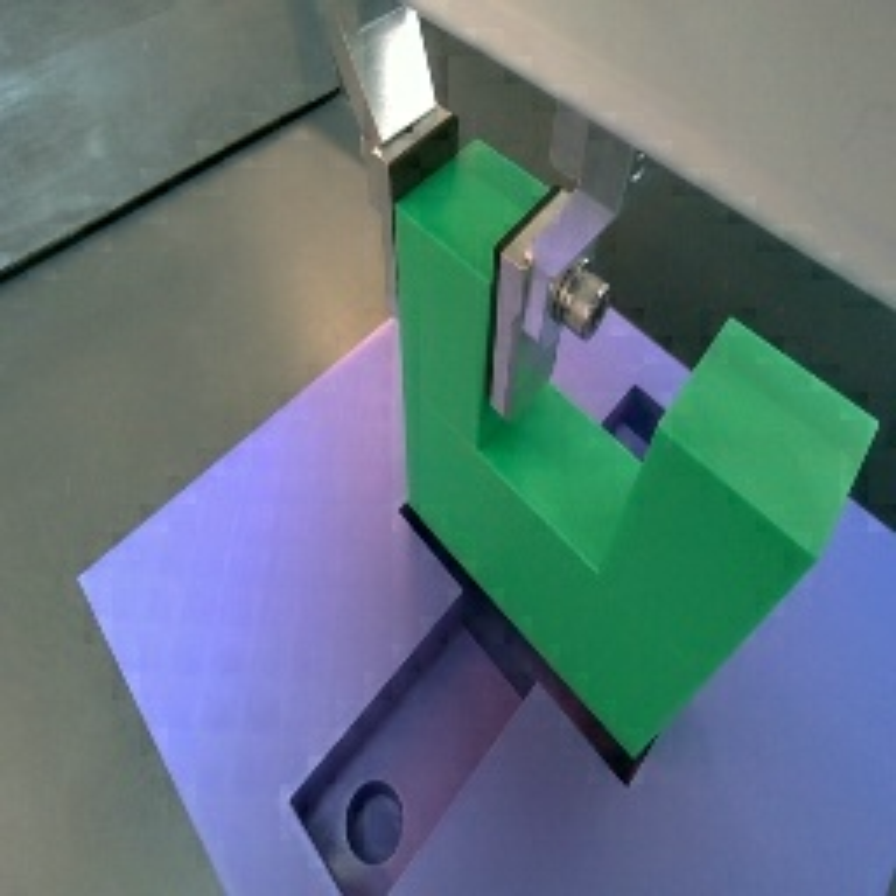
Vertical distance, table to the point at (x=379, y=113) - 16.6 cm.
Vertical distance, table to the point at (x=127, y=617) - 5.3 cm.
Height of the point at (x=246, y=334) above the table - 0.0 cm.
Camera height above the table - 22.9 cm.
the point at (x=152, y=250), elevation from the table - 0.0 cm.
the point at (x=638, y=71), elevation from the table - 19.6 cm.
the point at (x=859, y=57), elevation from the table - 20.4 cm.
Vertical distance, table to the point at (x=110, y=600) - 5.3 cm.
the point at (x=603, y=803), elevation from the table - 5.2 cm.
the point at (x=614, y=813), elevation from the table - 5.2 cm.
